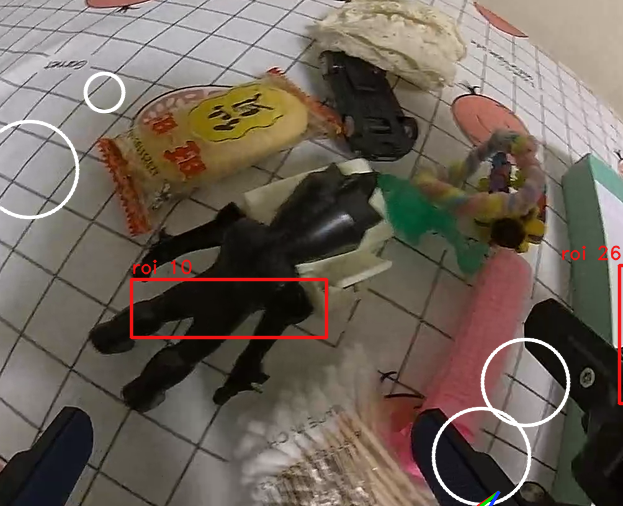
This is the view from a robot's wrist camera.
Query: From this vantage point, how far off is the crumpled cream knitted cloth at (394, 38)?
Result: ~0.167m
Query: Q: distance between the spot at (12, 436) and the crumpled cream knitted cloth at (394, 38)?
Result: ~0.249m
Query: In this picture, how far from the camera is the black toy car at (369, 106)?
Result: ~0.170m
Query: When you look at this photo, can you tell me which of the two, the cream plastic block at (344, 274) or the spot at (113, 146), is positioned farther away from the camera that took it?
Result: the spot at (113, 146)
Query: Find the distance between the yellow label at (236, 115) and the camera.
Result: ~0.150m
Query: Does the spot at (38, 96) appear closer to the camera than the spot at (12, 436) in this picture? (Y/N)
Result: N
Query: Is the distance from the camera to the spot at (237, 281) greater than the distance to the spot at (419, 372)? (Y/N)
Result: N
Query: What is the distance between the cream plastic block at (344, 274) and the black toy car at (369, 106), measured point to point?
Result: ~0.091m
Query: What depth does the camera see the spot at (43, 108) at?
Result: ~0.167m
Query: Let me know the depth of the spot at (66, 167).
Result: ~0.154m
